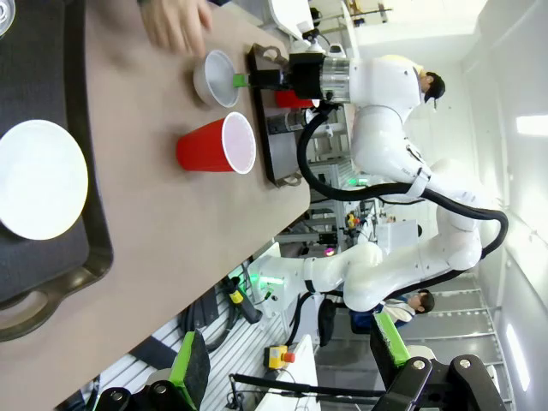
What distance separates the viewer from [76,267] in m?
0.339

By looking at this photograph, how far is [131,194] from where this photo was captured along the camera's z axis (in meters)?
0.452

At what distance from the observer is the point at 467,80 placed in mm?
3650

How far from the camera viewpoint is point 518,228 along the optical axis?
2.927 meters

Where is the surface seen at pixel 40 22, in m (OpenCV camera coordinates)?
(-0.283, -0.237, 0.259)

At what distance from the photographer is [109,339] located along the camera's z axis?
0.379 meters

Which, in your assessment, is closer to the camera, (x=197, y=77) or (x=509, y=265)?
(x=197, y=77)

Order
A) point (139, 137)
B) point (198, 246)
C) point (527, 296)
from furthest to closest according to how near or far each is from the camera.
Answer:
point (527, 296) > point (198, 246) > point (139, 137)

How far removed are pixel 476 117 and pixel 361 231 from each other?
3.003 m

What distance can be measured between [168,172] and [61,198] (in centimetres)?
26.3

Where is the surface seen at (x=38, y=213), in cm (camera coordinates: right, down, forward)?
(-24.6, 0.2, 27.2)

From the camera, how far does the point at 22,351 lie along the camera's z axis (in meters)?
0.244

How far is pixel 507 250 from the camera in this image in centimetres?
317.1

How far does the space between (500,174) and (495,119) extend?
0.748 metres

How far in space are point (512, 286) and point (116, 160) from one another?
4324 mm

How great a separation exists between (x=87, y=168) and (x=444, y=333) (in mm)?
4232

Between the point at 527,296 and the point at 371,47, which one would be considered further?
the point at 371,47

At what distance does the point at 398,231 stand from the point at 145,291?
6.865 feet

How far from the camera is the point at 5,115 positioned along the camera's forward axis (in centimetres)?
23.9

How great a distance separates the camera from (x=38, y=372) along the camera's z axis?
258 mm

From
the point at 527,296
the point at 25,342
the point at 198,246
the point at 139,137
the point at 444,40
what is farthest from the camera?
the point at 444,40

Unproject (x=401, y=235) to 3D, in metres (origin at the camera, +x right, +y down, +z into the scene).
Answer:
(1.000, 0.170, 2.170)

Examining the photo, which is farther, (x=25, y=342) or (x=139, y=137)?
(x=139, y=137)
